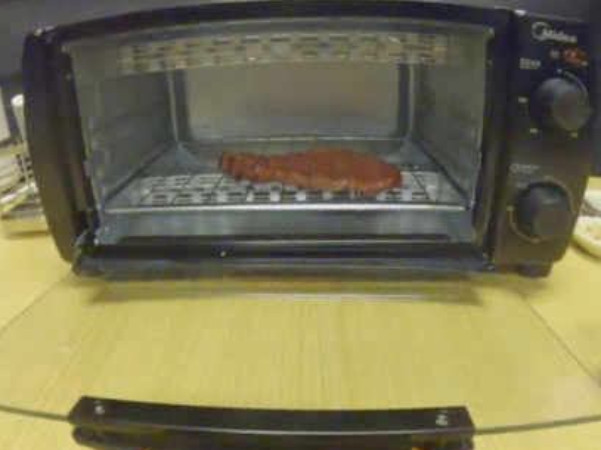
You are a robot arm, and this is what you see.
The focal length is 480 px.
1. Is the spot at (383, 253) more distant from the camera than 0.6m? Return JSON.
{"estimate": false}
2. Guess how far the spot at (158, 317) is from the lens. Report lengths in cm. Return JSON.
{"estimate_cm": 28.0}
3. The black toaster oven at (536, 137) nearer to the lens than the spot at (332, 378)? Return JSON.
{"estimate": false}
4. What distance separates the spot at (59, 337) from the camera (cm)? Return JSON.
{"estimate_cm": 25.4}
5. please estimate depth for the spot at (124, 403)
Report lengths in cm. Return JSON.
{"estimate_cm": 17.0}
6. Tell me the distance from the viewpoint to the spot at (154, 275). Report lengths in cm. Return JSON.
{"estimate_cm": 33.3}
